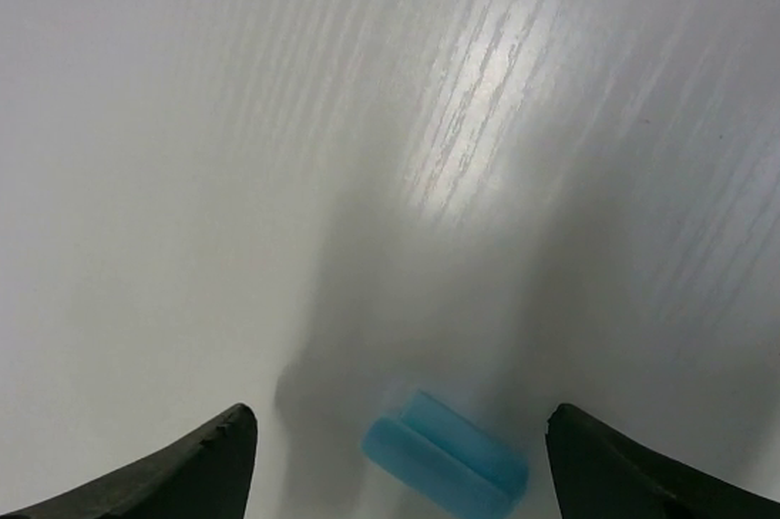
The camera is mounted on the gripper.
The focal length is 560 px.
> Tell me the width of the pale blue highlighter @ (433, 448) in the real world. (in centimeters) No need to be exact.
2 centimeters.
